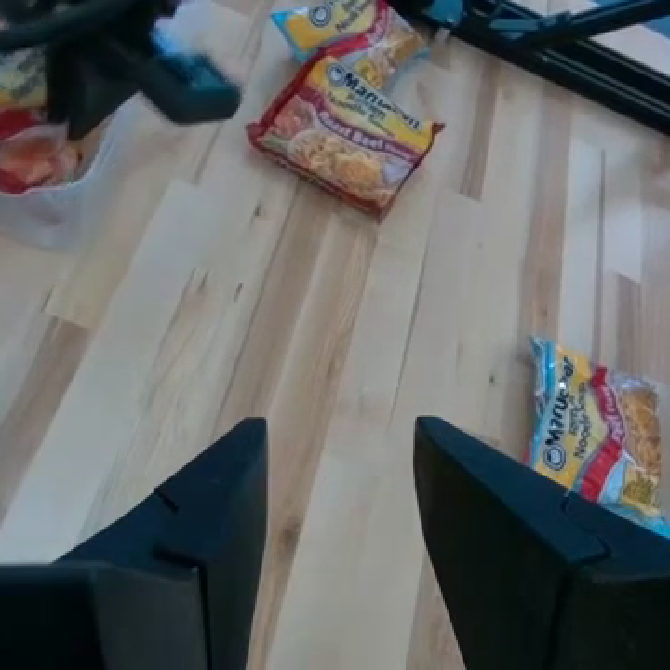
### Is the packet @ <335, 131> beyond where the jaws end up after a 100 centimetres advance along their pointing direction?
Nope.

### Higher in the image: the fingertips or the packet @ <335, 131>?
The packet @ <335, 131>.

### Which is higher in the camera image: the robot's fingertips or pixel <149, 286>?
Pixel <149, 286>.

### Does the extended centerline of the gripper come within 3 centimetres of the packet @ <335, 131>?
Nope.

